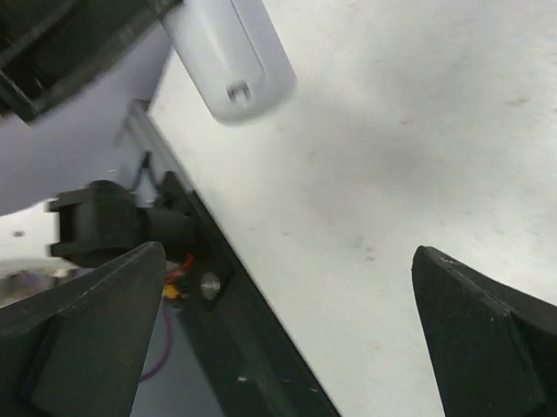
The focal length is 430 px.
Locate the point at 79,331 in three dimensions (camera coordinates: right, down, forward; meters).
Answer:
(-0.041, 0.026, 0.092)

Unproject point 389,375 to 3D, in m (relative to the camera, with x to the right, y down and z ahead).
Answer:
(0.082, 0.123, 0.317)

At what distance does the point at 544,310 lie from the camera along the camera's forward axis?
0.087 metres

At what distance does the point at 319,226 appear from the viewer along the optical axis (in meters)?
0.382

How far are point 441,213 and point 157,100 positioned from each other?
1.611ft

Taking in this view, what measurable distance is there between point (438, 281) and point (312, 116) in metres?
0.296

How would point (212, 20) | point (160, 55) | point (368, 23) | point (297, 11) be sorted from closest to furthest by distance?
1. point (212, 20)
2. point (368, 23)
3. point (297, 11)
4. point (160, 55)

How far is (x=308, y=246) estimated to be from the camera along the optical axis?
390 mm

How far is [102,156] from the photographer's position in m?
0.765

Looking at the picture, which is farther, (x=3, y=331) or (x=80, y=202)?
(x=80, y=202)

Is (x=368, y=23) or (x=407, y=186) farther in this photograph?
(x=368, y=23)

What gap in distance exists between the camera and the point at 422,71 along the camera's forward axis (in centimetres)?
31.4

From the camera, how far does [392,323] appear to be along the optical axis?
318 mm

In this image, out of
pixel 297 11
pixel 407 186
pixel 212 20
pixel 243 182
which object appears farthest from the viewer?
pixel 243 182

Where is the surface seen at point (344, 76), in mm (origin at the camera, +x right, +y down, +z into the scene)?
(57, -115, 371)

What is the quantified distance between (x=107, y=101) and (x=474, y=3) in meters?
0.587

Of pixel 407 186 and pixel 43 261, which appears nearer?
pixel 407 186

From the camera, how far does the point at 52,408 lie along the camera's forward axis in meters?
0.082

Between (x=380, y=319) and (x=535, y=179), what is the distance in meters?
0.148

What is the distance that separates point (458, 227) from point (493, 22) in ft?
0.452

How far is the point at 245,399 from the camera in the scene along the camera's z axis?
0.438m

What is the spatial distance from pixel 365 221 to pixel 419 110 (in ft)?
0.310

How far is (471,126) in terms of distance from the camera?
0.282m
